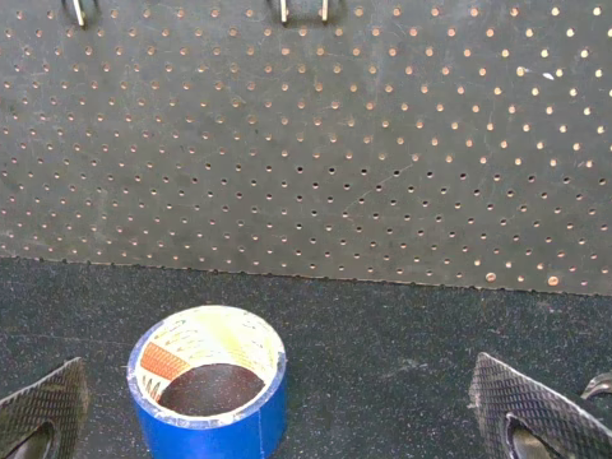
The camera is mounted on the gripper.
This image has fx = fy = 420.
[request] Suppose the picture is shown in a mirror. Does the tape roll then appear on the left?
[A] yes
[B] no
[reply] B
[request] Seen from the camera, would moving rightward make the gripper's sideways miss of the tape roll worse?
[A] yes
[B] no
[reply] A
